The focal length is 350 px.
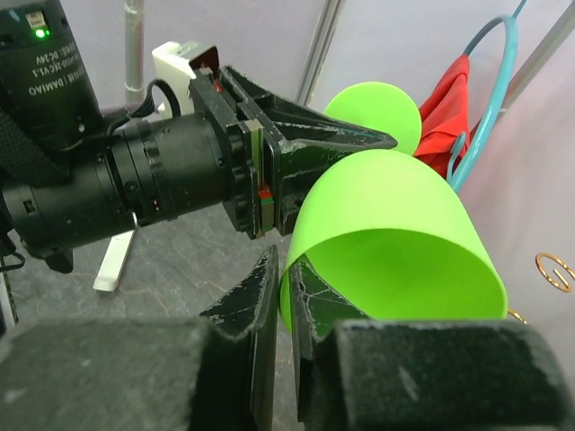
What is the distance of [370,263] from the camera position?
0.594 ft

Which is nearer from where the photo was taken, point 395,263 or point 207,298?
point 395,263

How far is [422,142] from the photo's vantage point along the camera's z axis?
37.6cm

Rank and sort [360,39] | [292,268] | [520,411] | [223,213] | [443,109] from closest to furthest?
[520,411]
[292,268]
[443,109]
[223,213]
[360,39]

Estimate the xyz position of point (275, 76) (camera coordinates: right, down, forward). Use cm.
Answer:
(-2.9, -34.4, 86.0)

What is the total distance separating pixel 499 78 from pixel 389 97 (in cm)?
16.1

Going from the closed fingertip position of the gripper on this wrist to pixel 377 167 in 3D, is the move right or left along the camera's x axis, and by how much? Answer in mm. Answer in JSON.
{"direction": "right", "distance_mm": 40}

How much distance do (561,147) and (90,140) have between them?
61.8cm

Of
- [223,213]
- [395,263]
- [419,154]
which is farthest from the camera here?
[223,213]

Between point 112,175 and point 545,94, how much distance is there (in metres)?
0.604

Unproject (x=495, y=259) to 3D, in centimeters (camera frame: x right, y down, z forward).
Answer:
(38.4, 8.0, 64.2)

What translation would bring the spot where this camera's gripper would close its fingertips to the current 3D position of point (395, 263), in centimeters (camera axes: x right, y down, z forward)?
(5.6, 0.7, 2.5)

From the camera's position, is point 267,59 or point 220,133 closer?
point 220,133

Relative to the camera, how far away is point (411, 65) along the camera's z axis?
68.9 centimetres

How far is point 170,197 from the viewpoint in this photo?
0.186m

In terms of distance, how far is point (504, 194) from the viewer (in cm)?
59.8

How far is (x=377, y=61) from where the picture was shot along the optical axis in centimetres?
75.1

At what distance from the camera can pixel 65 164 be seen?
0.163 m

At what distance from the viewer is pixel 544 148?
534mm

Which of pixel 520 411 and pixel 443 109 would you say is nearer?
pixel 520 411

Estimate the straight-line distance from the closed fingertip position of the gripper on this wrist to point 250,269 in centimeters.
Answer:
49.6

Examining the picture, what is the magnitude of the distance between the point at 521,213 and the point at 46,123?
663 mm

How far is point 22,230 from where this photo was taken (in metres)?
0.163

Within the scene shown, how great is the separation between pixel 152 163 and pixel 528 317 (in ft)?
2.308

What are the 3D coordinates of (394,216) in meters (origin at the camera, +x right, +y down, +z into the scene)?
(0.036, 0.000, 0.116)

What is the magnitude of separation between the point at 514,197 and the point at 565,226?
8.3 centimetres

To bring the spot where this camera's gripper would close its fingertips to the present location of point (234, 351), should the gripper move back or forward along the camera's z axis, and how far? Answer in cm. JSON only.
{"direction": "back", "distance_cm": 11.1}
